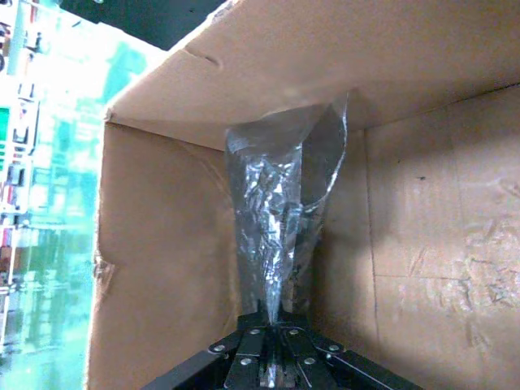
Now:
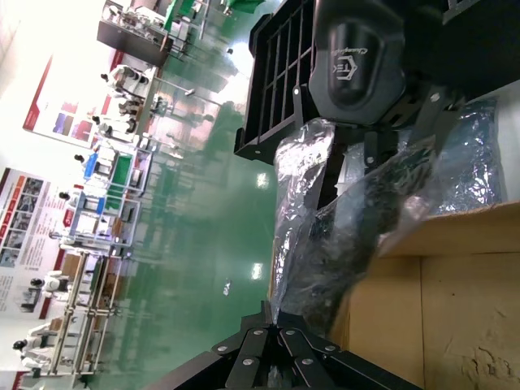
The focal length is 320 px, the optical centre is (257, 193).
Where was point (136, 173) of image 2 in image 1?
[21, 127]
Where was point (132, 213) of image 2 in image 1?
[23, 174]
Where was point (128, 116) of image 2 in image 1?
out of view
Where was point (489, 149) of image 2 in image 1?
out of view
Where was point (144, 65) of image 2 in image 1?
out of view
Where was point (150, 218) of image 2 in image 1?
[48, 179]
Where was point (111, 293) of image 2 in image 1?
[9, 268]
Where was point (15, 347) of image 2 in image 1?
out of view
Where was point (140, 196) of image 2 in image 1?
[31, 153]
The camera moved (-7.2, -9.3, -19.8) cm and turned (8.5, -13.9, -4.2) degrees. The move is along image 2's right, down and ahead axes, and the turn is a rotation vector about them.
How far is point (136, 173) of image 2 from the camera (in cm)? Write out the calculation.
Same point in image 1: (21, 127)
Lens distortion: small
With the camera's turn undone = (21, 127) rotated by (-8.5, 13.9, 4.2) degrees = (131, 169)
Parallax in x = 131 − 136 = -5 px, too small to triangulate
Depth ≈ 661.9 cm
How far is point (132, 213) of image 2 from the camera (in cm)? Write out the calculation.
Same point in image 1: (23, 174)
Lens distortion: small
With the camera's turn undone = (23, 174) rotated by (-8.5, 13.9, 4.2) degrees = (126, 209)
Parallax in x = 126 − 132 = -6 px, too small to triangulate
Depth ≈ 664.7 cm
